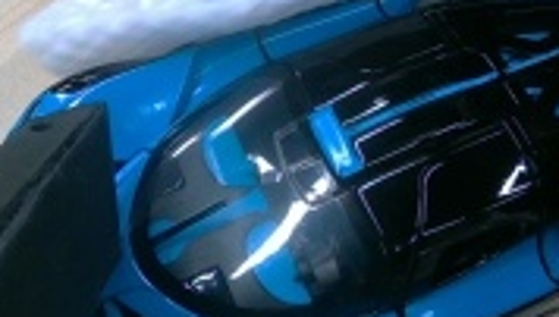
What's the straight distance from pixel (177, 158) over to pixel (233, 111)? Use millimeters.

12 millimeters

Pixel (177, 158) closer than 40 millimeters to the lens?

nope

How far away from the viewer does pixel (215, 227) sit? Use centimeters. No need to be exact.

10 centimeters

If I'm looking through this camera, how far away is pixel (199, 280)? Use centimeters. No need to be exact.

10 centimeters

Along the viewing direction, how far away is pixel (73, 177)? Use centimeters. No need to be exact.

8 centimeters

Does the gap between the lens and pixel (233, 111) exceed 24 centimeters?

nope

